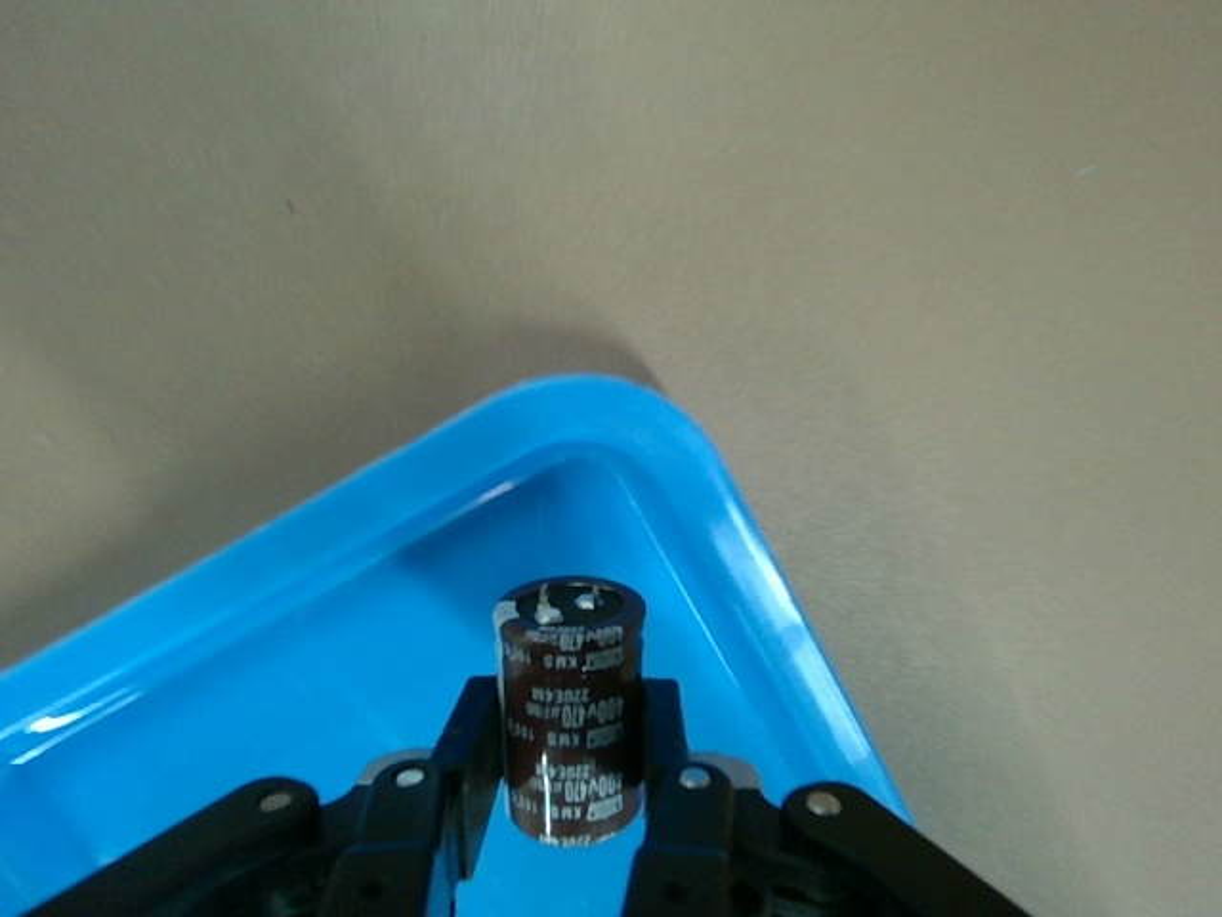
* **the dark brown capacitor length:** 5.3 cm
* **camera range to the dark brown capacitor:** 13.9 cm
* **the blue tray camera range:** 16.1 cm
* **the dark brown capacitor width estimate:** 2.8 cm
